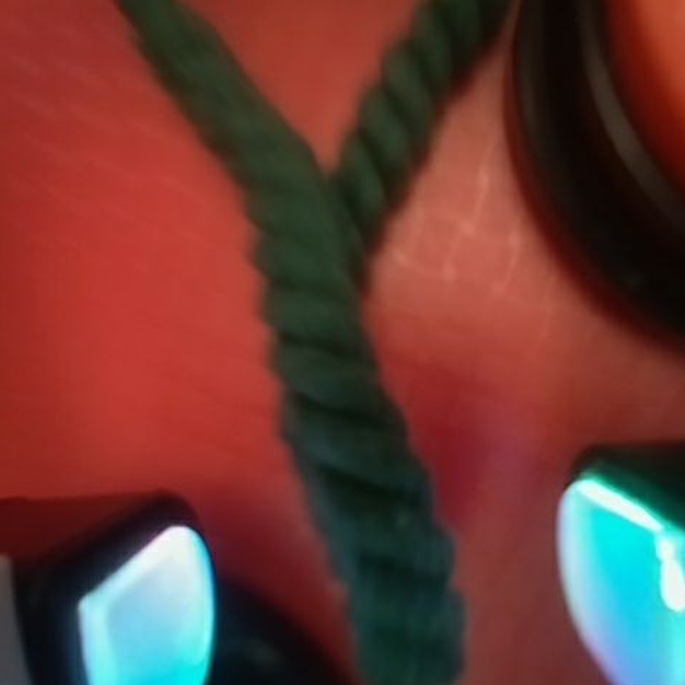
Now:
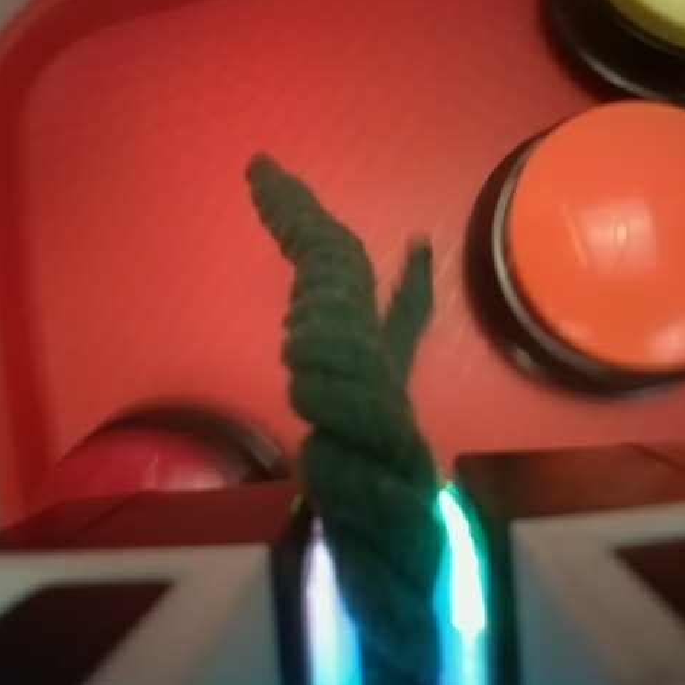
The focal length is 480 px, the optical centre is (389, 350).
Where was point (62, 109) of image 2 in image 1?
out of view
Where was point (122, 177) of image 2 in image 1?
out of view
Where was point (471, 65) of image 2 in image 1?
out of view
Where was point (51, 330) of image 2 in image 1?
out of view
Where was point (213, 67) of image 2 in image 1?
out of view
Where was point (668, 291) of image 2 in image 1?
out of view
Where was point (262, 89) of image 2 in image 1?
out of view
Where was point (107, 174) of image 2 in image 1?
out of view
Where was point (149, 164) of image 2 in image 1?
out of view
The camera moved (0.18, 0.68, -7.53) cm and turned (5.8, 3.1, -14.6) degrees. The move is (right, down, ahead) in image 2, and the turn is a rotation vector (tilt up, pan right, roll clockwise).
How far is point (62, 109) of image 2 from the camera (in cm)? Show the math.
Match in image 1: out of view, so can't triangulate
Estimated depth ≈ 15.8 cm
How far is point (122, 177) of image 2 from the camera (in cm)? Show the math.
Match in image 1: out of view, so can't triangulate
Estimated depth ≈ 15.6 cm
